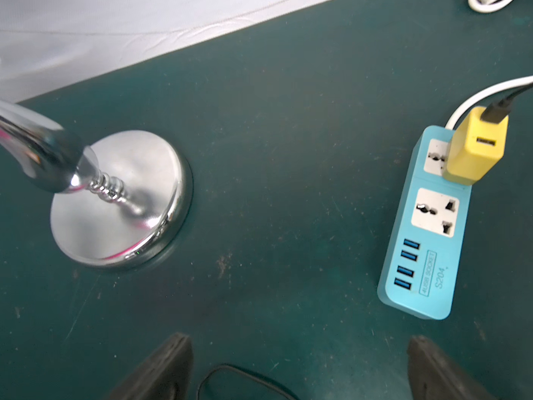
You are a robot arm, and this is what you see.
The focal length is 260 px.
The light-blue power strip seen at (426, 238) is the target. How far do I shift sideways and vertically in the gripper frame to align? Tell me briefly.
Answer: Shift 10.4 cm to the right and 2.7 cm down.
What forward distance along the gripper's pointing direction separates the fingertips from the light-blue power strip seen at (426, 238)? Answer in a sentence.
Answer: The light-blue power strip seen at (426, 238) lies ahead of the gripper tips, along the gripper axis, by 11.4 cm.
